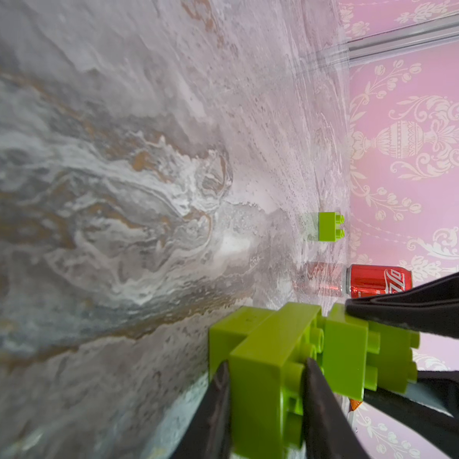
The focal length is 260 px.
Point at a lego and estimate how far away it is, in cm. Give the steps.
Location: (331, 218)
Edge pixels: (331, 212), (331, 241)
Apparent span = 241 − 212 = 29 px
Physical span ≈ 3.1 cm
Distance = focal length × physical span / apparent span = 260 × 3.1 / 29 = 27.8 cm
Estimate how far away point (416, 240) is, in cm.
60.1
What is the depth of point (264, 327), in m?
0.11
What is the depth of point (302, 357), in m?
0.10
